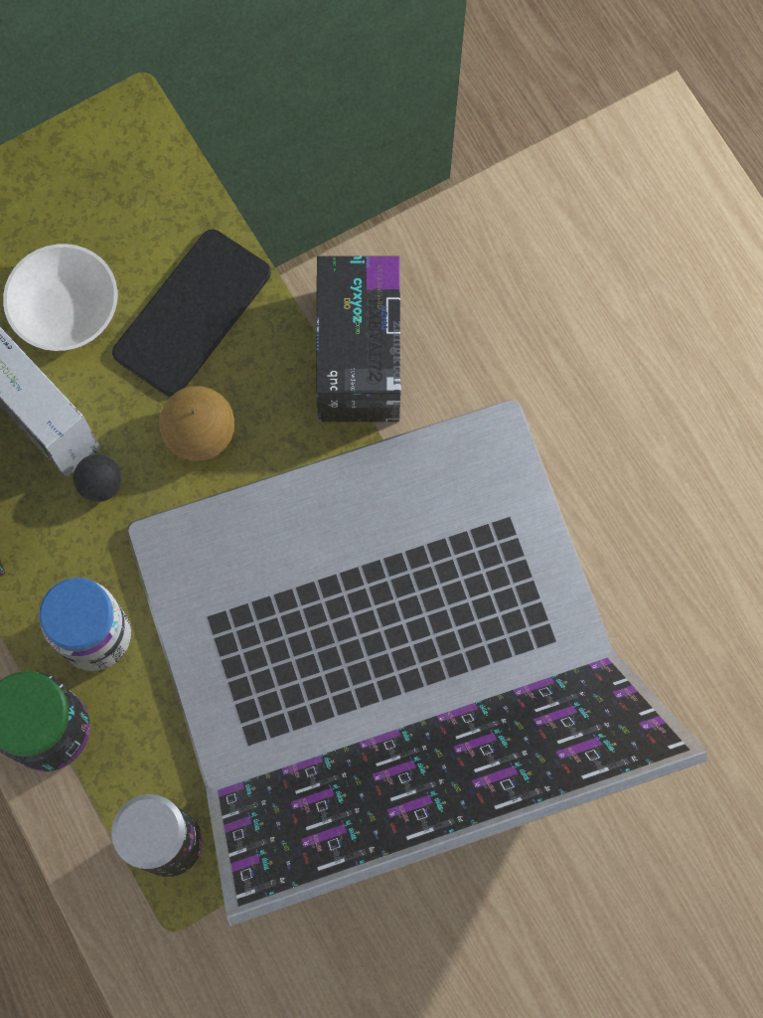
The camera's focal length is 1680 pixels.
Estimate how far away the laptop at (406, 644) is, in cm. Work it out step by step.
True size ~ 34.6 cm
Opposite edges: (185, 722), (587, 582)
Size in the image = sqrt((587 - 185)**2 + (722 - 582)**2) = 426 px
Depth = focal length * true size / size in the image = 1680 * 34.6 / 426 = 136.5 cm
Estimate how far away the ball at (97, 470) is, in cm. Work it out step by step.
True size ~ 3.8 cm
Opposite edges: (97, 454), (97, 501)
Size in the image = 501 - 454 = 47 px
Depth = focal length * true size / size in the image = 1680 * 3.8 / 47 = 135.8 cm
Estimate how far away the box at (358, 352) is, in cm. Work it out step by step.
True size ~ 13.7 cm
Opposite edges: (358, 255), (358, 421)
Size in the image = 421 - 255 = 166 px
Depth = focal length * true size / size in the image = 1680 * 13.7 / 166 = 138.7 cm
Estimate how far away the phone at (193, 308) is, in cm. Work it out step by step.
True size ~ 14.6 cm
Opposite edges: (140, 378), (242, 246)
Size in the image = sqrt((242 - 140)**2 + (378 - 246)**2) = 167 px
Depth = focal length * true size / size in the image = 1680 * 14.6 / 167 = 146.9 cm
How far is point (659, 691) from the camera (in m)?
1.37
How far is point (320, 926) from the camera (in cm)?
132.1
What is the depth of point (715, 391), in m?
1.44
